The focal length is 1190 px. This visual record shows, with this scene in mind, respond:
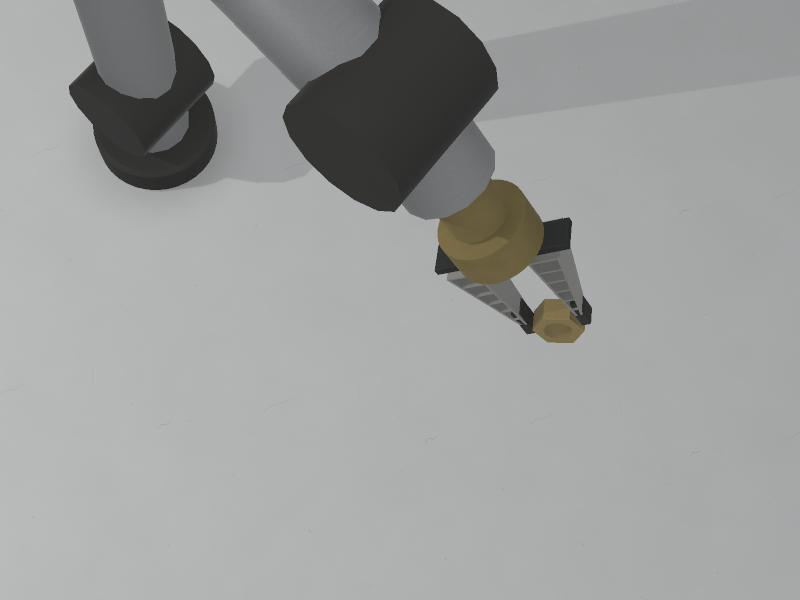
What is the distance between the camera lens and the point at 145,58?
0.942 meters

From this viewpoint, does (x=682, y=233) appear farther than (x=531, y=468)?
Yes

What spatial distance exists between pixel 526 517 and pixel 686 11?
1.784 feet

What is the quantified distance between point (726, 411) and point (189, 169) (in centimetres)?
53.4

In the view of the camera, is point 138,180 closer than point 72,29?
Yes

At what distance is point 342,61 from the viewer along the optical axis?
0.651 metres

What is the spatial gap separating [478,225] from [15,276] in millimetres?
524

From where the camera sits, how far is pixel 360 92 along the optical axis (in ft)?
2.089

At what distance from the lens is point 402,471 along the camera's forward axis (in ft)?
3.405

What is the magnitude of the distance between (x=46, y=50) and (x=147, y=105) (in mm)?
221

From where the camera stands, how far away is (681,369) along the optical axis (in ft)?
3.550

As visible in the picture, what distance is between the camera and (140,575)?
0.997m

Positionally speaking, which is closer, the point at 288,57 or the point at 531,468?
the point at 288,57

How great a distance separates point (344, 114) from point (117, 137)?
467 mm

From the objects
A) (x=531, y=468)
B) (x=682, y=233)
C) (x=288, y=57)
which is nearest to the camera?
(x=288, y=57)

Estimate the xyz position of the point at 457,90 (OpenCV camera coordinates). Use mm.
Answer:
(32, -115, 657)

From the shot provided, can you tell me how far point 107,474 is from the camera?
102.4 centimetres

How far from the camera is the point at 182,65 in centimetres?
101.2

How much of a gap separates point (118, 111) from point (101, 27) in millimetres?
107

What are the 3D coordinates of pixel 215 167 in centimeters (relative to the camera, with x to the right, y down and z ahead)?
(-17.4, -12.5, 112.6)

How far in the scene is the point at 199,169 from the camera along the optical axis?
1.112 m

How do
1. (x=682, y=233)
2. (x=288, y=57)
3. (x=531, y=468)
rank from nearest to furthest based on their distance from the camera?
(x=288, y=57)
(x=531, y=468)
(x=682, y=233)

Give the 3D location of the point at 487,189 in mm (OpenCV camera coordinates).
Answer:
(54, -68, 730)
